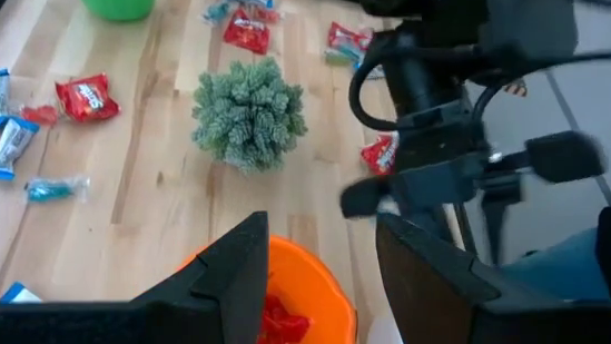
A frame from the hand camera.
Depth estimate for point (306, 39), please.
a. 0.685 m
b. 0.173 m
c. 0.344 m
a.
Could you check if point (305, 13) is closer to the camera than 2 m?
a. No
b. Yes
b.
